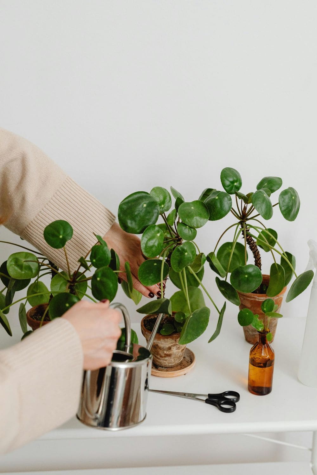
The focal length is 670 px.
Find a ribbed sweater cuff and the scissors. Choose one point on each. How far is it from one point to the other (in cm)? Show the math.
Ribbed sweater cuff: pixel (76, 216), depth ~ 114.9 cm
Scissors: pixel (212, 399), depth ~ 106.4 cm
Offset across the image ~ 37.0 cm
Depth offset = 114.9 - 106.4 = 8.5 cm
Total distance = sqrt(offset across the image**2 + depth offset**2) = sqrt(37.0**2 + 8.5**2) = 38.0 cm
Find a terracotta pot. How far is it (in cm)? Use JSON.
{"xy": [256, 309], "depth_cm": 121.7}
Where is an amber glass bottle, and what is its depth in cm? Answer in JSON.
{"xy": [261, 366], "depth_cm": 108.5}
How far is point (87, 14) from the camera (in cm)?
127.4
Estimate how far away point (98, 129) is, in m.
1.333
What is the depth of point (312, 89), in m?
1.351
